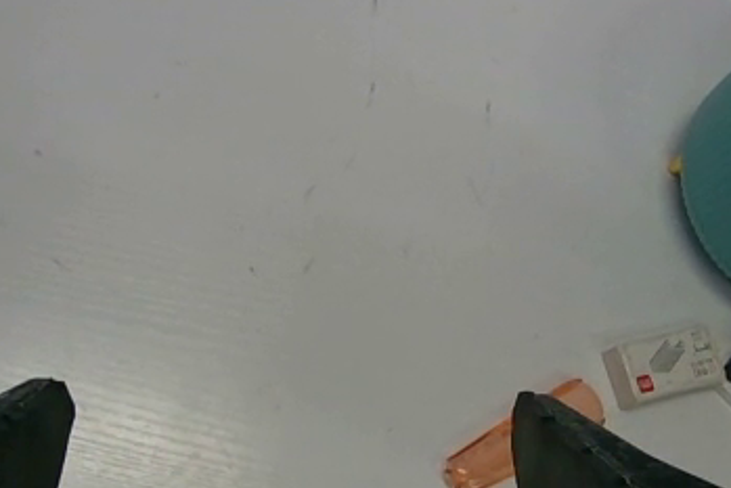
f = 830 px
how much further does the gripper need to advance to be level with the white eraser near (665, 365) 15.6 cm
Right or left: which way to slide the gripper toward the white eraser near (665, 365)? right
